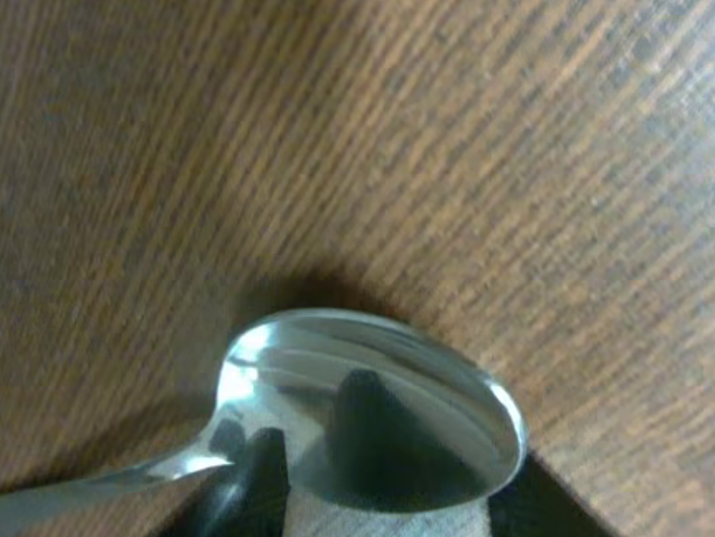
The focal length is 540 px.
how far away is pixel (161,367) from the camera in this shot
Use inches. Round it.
~4 in
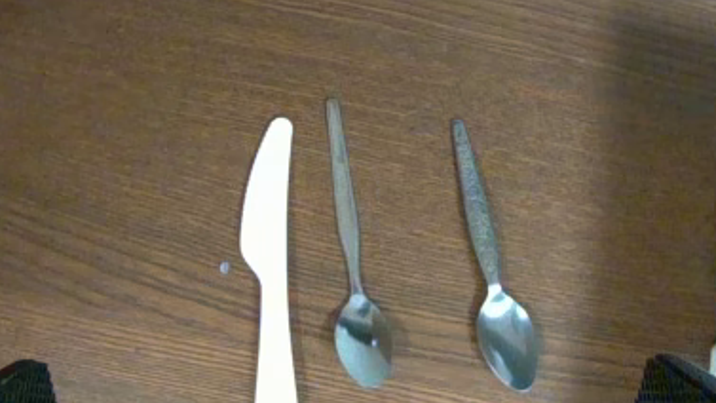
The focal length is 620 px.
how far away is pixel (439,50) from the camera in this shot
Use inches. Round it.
~13 in
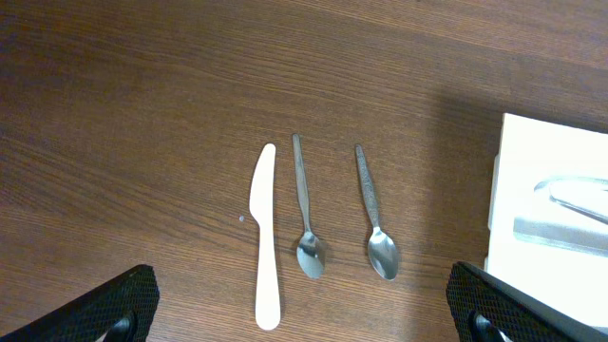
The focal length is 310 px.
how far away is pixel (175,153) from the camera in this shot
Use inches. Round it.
~12 in
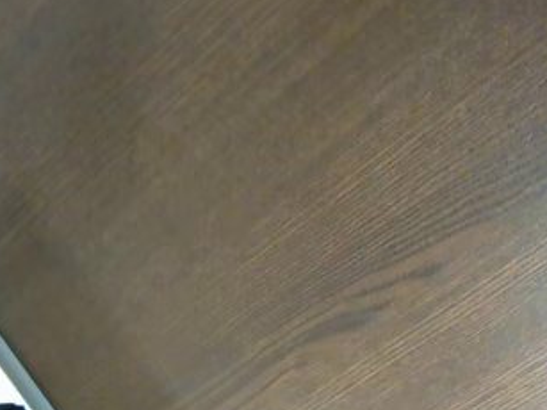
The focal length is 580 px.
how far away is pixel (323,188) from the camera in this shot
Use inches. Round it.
~13 in
